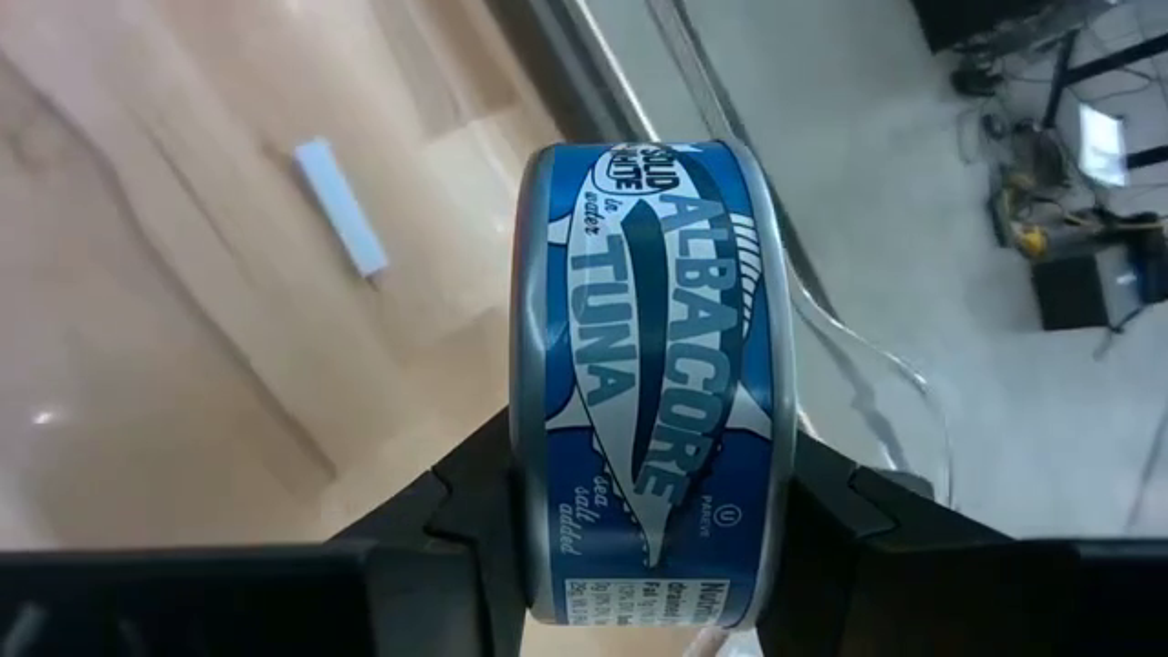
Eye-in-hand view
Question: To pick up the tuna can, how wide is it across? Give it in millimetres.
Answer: 35 millimeters.

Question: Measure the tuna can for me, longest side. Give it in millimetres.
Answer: 69 millimeters.

